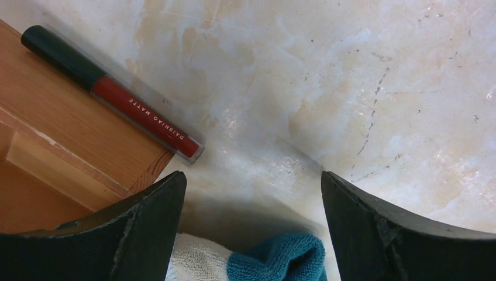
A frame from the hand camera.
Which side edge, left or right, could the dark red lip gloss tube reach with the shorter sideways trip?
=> left
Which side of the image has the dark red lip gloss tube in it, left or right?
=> left
